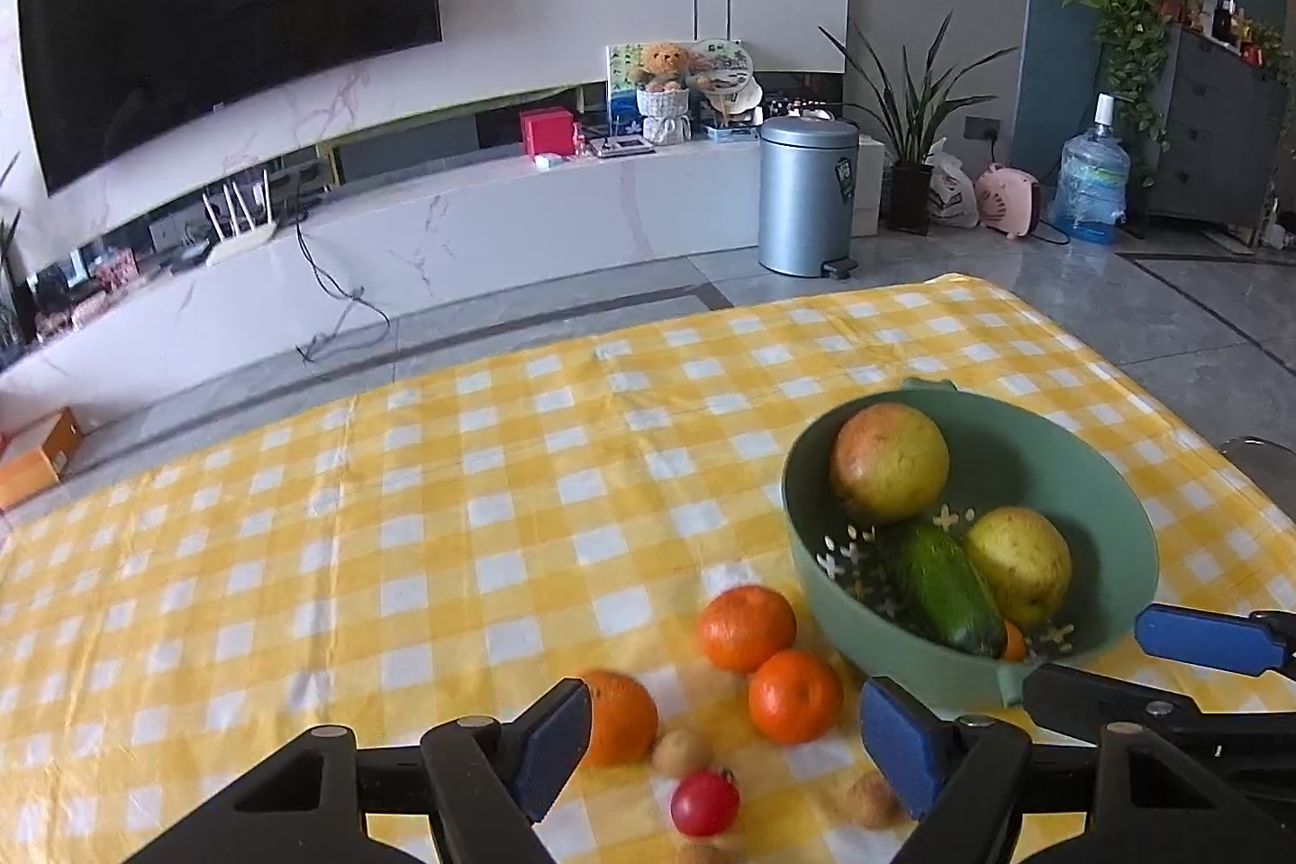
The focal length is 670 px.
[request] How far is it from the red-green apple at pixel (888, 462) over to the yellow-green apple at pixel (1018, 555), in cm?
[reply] Roughly 8.2 cm in a straight line.
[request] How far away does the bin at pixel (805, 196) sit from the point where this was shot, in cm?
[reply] 152.4 cm, roughly.
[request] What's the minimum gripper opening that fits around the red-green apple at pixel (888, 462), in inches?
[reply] That'd be about 2.5 in.
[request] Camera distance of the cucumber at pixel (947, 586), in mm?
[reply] It's about 284 mm away.
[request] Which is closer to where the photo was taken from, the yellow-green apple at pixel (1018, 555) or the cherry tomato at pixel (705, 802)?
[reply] The cherry tomato is closer.
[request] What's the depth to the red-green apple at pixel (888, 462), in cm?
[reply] About 33.2 cm.
